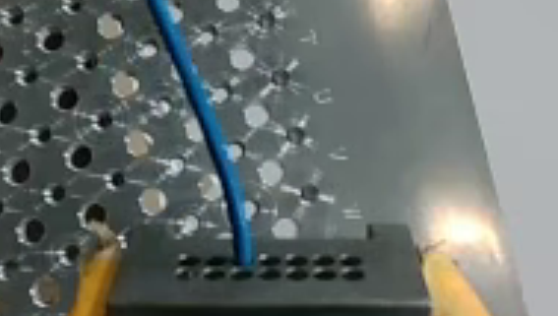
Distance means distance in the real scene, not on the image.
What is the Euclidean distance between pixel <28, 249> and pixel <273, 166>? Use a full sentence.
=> Measured in 3D, the distance from pixel <28, 249> to pixel <273, 166> is 0.083 m.
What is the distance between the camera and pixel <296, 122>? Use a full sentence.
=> The estimated depth of pixel <296, 122> from the camera is 0.294 m.
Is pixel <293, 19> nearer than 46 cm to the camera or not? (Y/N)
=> Y
